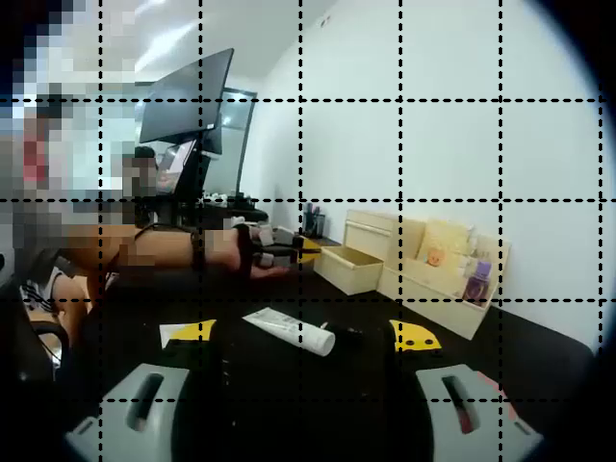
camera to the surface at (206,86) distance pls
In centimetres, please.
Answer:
55.8
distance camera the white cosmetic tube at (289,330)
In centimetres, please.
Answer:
19.9
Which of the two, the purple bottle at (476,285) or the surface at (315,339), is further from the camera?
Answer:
purple bottle at (476,285)
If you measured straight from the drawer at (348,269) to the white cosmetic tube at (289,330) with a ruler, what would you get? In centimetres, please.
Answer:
17.4
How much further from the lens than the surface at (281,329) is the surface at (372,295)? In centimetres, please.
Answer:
15.2
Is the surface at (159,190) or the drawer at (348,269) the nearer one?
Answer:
drawer at (348,269)
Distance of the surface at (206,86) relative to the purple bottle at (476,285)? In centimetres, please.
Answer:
96.4
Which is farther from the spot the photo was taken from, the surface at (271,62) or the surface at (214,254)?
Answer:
surface at (271,62)
